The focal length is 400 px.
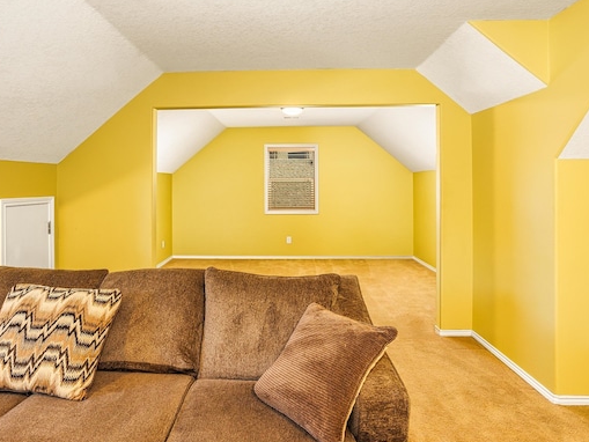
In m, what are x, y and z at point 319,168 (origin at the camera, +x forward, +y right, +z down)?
(6.97, 0.44, -0.92)

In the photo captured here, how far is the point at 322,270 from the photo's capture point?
6.17 meters

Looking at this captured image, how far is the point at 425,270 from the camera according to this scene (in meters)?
6.16

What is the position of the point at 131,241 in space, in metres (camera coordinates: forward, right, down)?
(3.47, -1.44, 0.18)

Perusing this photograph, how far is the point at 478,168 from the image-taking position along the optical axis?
3308 millimetres

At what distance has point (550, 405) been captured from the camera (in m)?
2.33

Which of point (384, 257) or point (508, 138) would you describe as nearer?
point (508, 138)

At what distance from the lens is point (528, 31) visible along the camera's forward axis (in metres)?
2.54

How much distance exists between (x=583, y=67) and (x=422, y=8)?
0.91 meters

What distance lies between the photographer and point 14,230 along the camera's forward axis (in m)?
2.98

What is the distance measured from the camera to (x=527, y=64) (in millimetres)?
2507

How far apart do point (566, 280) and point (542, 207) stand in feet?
1.44

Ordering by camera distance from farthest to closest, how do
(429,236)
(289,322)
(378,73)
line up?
(429,236) > (378,73) > (289,322)

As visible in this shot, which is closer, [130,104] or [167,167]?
[130,104]

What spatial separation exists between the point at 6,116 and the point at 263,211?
15.6ft

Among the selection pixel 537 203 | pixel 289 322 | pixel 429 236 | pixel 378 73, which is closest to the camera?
pixel 289 322

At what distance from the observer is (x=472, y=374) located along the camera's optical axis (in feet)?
8.99

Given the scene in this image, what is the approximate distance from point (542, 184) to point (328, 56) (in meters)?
1.72

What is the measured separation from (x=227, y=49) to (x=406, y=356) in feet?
8.61

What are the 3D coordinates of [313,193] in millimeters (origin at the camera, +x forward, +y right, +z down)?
(7060, 319, -482)

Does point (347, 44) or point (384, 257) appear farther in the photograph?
point (384, 257)

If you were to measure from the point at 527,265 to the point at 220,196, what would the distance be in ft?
17.2

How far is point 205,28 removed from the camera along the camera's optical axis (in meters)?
2.50
